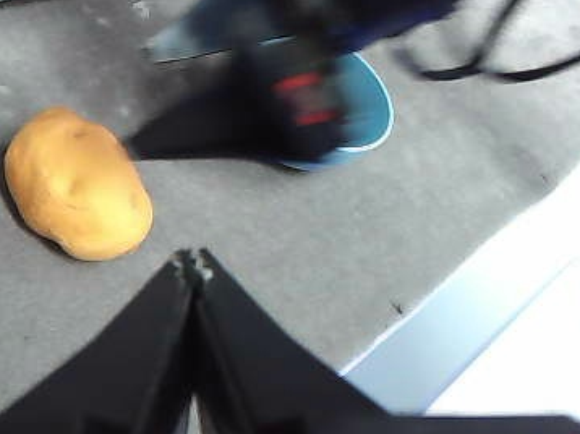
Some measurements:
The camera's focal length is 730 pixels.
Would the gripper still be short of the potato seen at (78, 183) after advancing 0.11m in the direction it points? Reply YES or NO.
YES
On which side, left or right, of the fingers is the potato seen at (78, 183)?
Left
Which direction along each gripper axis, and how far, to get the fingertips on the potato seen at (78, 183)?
Left by 0.061m, down by 0.094m, forward by 0.247m
